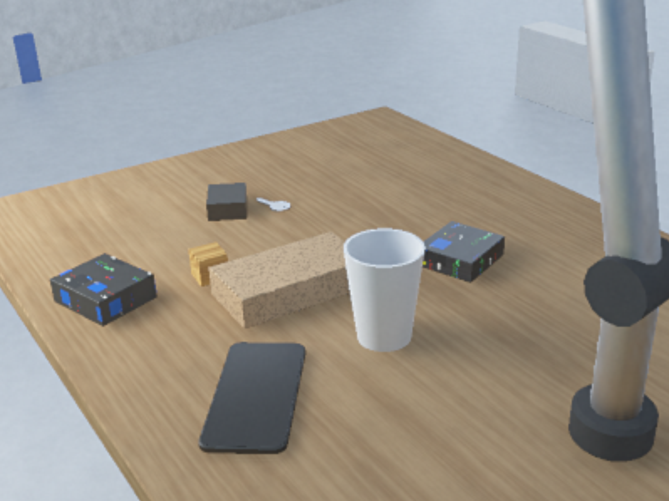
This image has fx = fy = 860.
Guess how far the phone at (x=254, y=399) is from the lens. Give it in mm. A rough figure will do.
Close to 796 mm.
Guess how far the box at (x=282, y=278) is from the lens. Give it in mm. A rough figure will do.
Close to 933 mm.
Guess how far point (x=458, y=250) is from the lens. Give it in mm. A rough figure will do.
Close to 997 mm.
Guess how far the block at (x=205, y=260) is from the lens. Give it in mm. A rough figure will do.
Close to 982 mm.
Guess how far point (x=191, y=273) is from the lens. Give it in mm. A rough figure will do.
Close to 1019 mm.
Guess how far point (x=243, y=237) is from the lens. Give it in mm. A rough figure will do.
Close to 1102 mm.
